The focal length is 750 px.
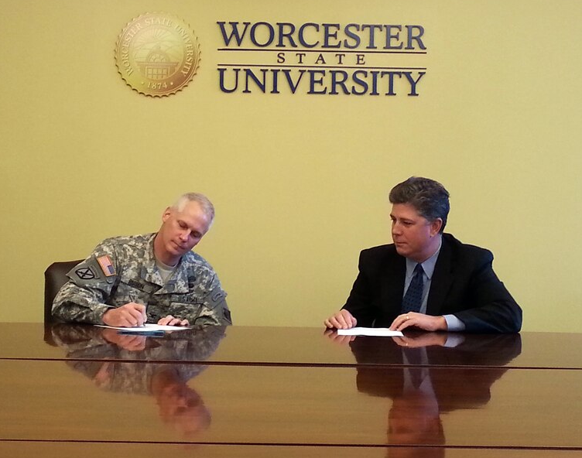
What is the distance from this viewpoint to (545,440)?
4.42 feet

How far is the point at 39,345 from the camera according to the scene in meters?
2.31

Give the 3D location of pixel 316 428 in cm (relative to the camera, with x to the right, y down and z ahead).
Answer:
(5, 37, 139)

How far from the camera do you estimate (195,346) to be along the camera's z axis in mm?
2337

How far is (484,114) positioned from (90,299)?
2318 mm

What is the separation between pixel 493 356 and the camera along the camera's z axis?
7.55ft

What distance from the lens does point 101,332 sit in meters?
2.65

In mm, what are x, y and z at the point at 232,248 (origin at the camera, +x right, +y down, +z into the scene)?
(-318, 108, 4068)

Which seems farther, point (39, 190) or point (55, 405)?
point (39, 190)

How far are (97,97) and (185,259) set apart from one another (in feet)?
3.98

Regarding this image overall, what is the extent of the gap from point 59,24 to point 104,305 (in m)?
1.86

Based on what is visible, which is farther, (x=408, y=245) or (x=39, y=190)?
(x=39, y=190)

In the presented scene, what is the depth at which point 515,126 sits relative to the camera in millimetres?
4054

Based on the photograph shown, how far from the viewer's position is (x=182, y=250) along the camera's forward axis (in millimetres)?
3258

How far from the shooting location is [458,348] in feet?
7.96

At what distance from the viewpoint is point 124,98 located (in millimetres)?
4062

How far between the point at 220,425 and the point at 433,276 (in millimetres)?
1979

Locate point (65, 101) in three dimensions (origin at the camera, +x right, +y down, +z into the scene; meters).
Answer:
(-1.23, -0.69, 4.07)

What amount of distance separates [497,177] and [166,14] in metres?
1.99

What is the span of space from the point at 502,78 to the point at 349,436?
123 inches

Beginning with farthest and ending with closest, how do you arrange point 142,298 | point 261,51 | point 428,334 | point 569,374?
point 261,51
point 142,298
point 428,334
point 569,374

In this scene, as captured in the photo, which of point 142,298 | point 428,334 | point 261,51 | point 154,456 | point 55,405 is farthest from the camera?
point 261,51
